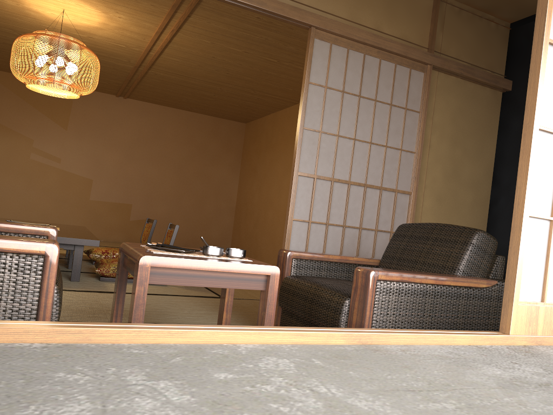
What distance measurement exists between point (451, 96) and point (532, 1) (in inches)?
33.9

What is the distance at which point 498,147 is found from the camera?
4207 millimetres

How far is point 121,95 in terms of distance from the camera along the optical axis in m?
8.15

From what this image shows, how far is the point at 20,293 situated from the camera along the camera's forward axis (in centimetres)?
138

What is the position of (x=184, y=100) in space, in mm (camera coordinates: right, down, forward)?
(-1519, -1927, 7901)

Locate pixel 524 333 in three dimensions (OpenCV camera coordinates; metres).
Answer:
(0.80, 0.38, 1.55)

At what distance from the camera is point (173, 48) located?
5451 mm

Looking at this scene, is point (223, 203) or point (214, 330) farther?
point (223, 203)

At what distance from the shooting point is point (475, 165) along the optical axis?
12.4 feet

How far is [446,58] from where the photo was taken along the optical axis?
350 centimetres

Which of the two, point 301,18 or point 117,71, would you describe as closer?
point 301,18

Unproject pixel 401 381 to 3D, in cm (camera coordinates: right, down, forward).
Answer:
(26, 34, 98)

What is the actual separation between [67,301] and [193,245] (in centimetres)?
576

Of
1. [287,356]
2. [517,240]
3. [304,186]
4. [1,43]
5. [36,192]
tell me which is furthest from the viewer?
[36,192]

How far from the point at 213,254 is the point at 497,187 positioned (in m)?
3.16

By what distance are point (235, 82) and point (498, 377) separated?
5953 mm

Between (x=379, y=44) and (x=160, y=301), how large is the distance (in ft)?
7.78

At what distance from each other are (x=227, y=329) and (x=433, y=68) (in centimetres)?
303

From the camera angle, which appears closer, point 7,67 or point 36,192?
point 7,67

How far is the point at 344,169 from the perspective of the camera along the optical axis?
3.92 metres

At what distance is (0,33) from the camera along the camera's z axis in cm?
566

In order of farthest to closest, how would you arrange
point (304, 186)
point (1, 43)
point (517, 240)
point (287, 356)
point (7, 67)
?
point (7, 67)
point (1, 43)
point (304, 186)
point (517, 240)
point (287, 356)

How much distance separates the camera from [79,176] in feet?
26.2
